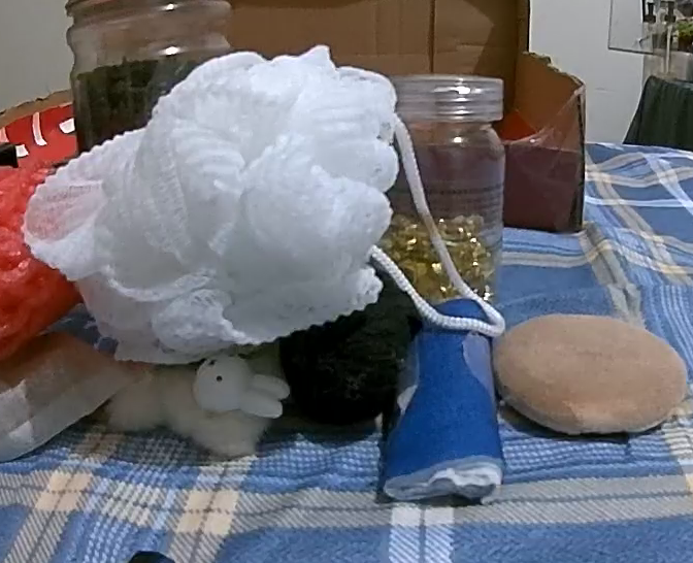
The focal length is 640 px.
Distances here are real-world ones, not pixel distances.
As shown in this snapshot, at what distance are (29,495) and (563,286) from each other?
193 millimetres

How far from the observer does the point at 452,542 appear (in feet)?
0.372

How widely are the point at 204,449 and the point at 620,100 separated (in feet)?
4.645

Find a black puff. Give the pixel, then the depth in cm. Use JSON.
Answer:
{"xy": [344, 360], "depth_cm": 14.6}

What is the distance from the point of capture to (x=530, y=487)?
0.127 metres

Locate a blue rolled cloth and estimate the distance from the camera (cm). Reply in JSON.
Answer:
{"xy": [448, 411], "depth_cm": 13.5}

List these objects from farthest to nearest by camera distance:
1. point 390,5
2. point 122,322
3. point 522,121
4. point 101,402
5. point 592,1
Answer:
point 592,1, point 390,5, point 522,121, point 101,402, point 122,322

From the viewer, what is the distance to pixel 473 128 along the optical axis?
192 millimetres

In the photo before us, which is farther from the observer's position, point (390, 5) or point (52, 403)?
point (390, 5)

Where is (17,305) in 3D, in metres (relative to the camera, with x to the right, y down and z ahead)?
(-0.080, 0.003, 0.139)

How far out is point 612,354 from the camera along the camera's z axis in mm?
157

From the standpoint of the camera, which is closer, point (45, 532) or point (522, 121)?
point (45, 532)

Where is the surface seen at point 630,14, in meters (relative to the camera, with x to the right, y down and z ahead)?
(0.605, -0.628, 1.238)

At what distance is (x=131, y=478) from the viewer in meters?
0.139

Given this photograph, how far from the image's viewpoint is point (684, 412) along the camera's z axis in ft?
0.482

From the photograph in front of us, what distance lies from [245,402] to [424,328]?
51mm

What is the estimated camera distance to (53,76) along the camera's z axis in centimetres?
143.1

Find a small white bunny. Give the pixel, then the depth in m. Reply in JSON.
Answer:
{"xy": [231, 391], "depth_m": 0.146}

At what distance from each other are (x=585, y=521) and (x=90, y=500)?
0.110 meters

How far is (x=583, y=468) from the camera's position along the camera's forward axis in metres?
0.131
